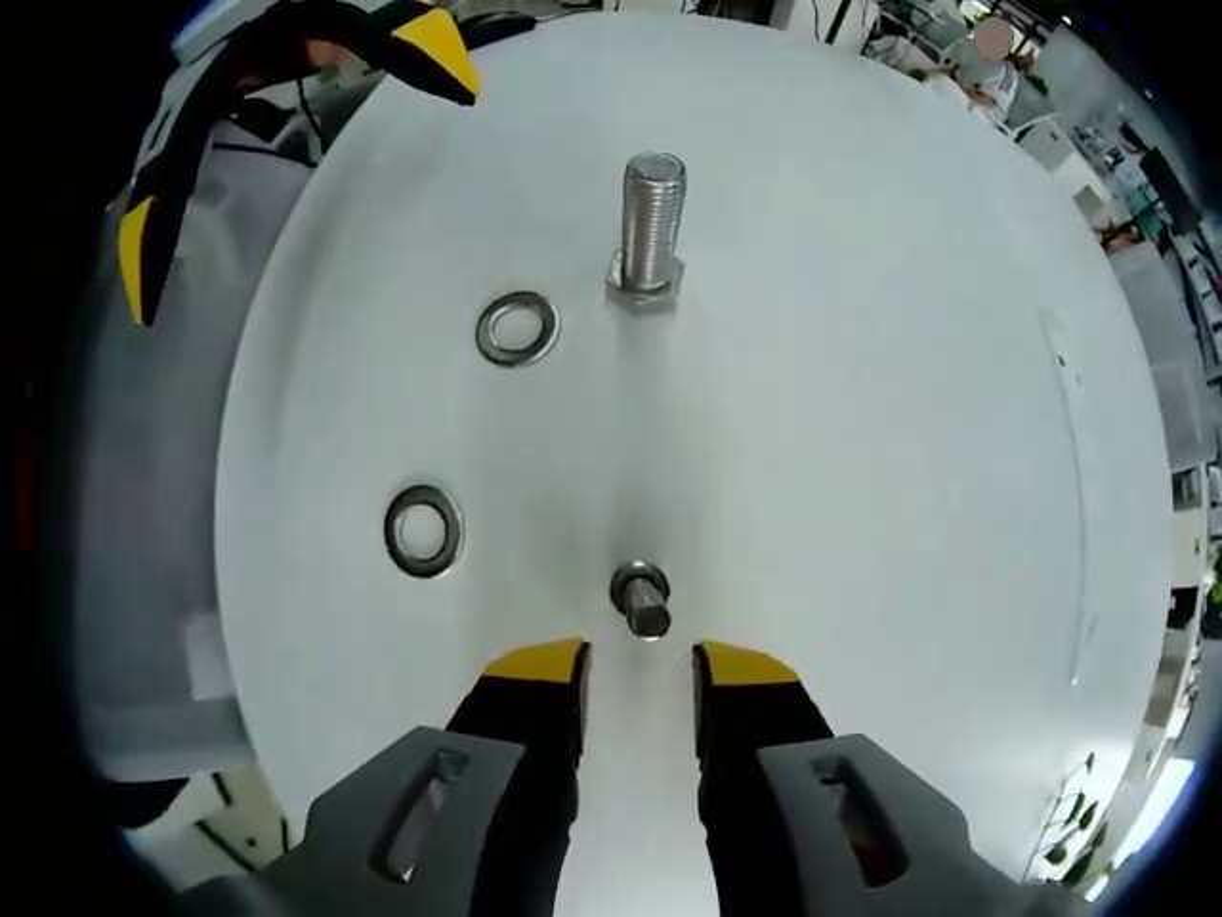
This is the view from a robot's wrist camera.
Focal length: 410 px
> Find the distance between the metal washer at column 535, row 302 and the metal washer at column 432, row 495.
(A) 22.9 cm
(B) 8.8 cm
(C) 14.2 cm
B
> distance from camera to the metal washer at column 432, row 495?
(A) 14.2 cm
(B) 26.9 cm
A
